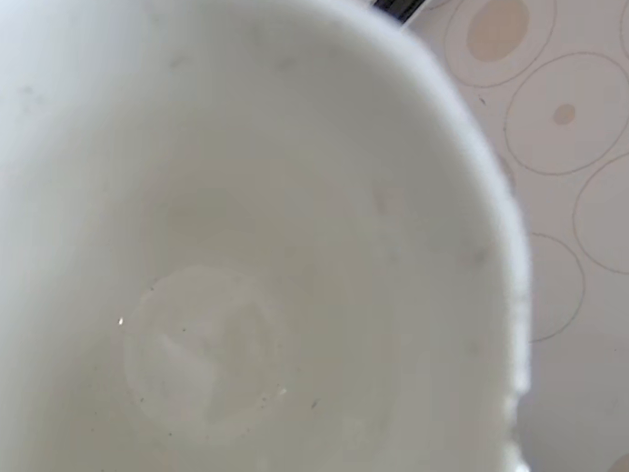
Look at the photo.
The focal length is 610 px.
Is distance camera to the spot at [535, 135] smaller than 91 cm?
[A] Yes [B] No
[A]
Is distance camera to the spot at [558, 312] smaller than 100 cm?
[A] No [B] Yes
[B]
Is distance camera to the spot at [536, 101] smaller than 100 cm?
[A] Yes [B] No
[A]
